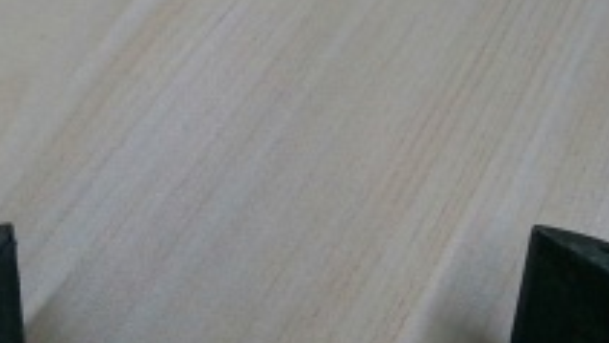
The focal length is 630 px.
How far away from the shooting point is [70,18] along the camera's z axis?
0.446 ft

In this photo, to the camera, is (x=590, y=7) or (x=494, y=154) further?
(x=590, y=7)

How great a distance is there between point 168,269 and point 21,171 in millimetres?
35

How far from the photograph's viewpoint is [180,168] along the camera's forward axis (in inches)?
4.68

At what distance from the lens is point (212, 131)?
12.4 cm

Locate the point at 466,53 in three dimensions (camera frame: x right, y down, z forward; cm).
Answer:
(3.4, -2.5, 14.4)

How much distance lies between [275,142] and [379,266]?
3.2 cm

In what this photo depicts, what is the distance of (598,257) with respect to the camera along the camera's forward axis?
8.3cm

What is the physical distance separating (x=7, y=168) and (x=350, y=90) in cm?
7.1

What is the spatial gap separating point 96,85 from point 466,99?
0.251 feet

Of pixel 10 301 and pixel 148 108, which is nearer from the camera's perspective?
pixel 10 301

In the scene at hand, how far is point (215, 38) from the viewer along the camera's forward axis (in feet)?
0.45

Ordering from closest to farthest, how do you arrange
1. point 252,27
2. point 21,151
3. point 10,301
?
point 10,301, point 21,151, point 252,27

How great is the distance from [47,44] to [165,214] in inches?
1.96

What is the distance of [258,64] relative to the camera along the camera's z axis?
0.14m

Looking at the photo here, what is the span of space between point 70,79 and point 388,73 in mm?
67

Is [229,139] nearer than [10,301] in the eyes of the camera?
No

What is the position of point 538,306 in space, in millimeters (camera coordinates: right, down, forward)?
(32, 19, 91)

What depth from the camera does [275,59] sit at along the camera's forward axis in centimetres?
13.6

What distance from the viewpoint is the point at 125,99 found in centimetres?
12.6

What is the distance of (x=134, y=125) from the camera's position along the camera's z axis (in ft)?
0.40

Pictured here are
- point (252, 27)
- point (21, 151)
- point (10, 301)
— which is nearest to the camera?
point (10, 301)

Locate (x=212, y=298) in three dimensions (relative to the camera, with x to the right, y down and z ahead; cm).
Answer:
(-1.6, 2.2, 10.6)
